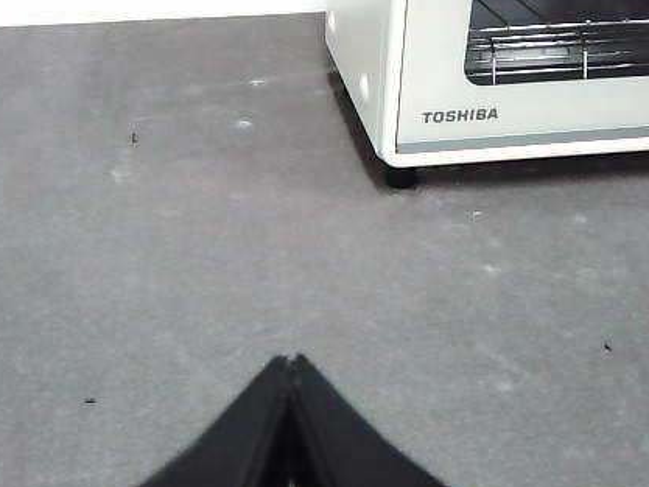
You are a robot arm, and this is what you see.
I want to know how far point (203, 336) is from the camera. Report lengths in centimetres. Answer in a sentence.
In this image, the depth of point (203, 336) is roughly 31.0 centimetres.

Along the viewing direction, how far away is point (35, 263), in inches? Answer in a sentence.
From the viewpoint of this photo, point (35, 263) is 13.9 inches away.

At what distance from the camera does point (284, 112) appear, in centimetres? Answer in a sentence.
Along the camera's viewing axis, point (284, 112) is 51.1 centimetres out.

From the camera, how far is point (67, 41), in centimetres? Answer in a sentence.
Along the camera's viewing axis, point (67, 41) is 63.8 centimetres out.

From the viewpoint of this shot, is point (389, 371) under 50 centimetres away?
yep

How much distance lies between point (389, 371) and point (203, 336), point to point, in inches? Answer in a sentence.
Between point (389, 371) and point (203, 336), the distance is 3.3 inches.

